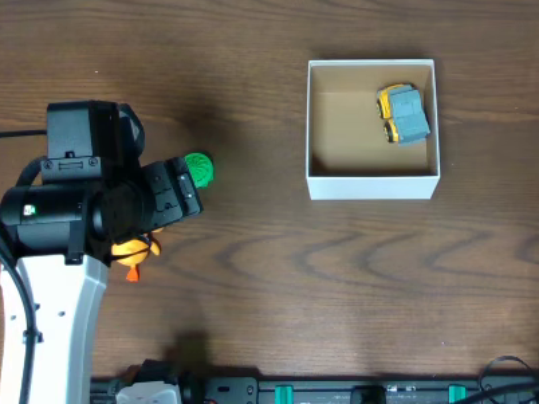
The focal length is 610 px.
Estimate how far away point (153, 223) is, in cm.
63.4
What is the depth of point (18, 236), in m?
0.446
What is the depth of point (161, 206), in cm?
63.3
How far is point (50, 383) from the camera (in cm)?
40.9
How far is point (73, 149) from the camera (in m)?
0.511
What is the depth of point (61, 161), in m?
0.511
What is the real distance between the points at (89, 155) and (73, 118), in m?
0.033
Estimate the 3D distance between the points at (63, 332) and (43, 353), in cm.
1.8
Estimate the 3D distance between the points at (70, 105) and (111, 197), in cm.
9.0
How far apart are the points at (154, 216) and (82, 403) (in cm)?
22.9
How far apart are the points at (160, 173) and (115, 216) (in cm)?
14.2
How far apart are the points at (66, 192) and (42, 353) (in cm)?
11.7
